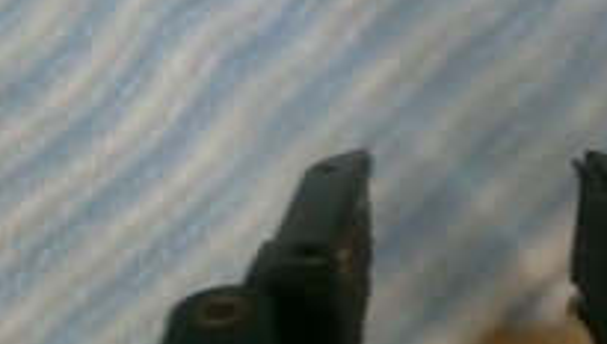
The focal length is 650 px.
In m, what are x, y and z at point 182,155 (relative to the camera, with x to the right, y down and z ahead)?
(-0.029, -0.004, 0.168)

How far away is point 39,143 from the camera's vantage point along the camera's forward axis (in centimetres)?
17.5

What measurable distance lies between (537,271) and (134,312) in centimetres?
9.3

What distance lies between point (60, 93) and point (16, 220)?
1.34 inches

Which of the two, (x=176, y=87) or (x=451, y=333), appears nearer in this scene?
(x=451, y=333)

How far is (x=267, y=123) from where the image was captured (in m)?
0.167

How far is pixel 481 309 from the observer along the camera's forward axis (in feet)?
0.463

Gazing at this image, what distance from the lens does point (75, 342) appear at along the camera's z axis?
0.507 ft

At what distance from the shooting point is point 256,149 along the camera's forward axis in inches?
6.54

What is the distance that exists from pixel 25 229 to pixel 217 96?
0.056m

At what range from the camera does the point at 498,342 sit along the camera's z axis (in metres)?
0.148

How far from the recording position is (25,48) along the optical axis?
181 mm

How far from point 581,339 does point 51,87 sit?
14.8 centimetres

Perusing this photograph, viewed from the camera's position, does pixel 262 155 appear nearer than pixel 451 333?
No

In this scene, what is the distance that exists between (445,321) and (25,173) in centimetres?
11.1

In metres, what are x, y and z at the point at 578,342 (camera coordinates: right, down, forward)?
(0.066, 0.041, 0.146)

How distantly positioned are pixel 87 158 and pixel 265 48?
5.2 cm

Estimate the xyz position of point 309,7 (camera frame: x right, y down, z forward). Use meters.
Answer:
(0.002, -0.043, 0.171)

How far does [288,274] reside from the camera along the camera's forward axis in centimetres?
7.5

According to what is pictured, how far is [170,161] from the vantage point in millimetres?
168
